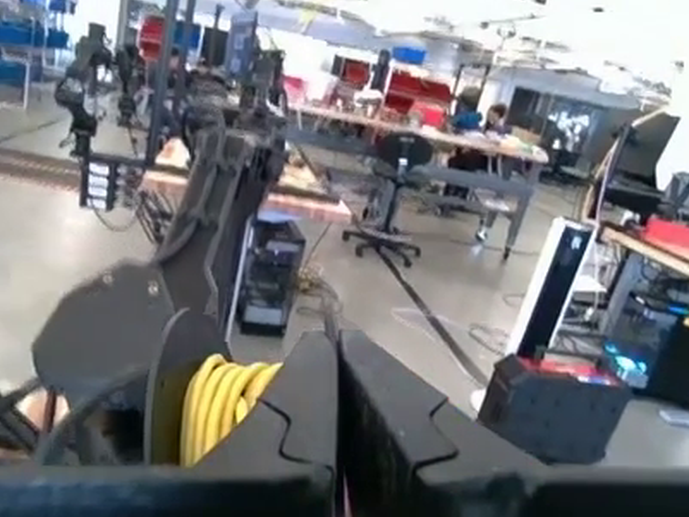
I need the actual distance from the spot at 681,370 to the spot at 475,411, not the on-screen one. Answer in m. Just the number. 1.263
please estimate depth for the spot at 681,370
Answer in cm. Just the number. 317.8
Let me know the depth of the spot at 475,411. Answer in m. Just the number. 2.750
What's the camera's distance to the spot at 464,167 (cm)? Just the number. 513.8
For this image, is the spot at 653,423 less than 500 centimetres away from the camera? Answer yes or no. yes
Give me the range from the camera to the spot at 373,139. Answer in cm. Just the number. 473.9
